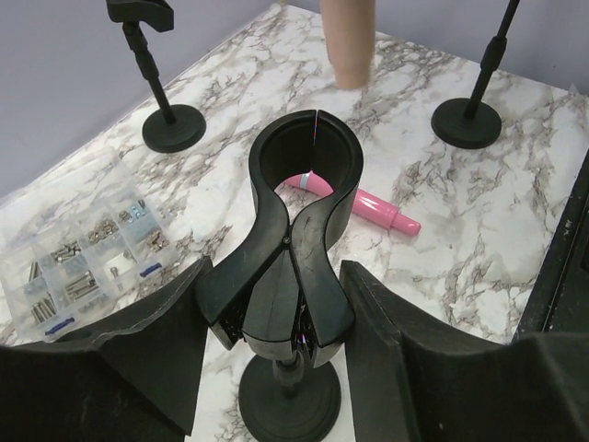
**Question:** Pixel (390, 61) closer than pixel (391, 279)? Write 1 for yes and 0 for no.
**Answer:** 0

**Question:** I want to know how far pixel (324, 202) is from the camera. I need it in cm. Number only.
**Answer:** 13.7

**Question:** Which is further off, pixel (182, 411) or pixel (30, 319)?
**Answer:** pixel (30, 319)

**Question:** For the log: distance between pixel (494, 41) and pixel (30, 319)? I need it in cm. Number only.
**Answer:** 70.7

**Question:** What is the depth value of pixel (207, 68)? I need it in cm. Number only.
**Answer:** 73.1

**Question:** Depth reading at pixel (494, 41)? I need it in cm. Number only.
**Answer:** 47.8

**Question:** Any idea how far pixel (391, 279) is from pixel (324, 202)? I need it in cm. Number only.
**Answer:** 35.0

